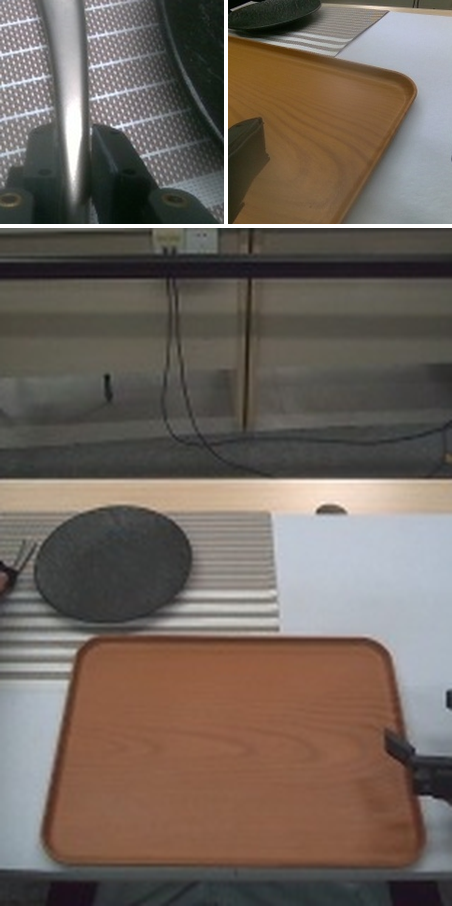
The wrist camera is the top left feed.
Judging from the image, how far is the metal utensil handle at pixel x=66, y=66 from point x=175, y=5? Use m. about 0.042 m
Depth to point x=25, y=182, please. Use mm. about 71 mm
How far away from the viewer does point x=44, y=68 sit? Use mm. about 111 mm
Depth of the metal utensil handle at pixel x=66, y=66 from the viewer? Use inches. about 4.2 in
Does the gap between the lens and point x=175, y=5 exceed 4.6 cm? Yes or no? yes
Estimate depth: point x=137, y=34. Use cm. about 13.4 cm
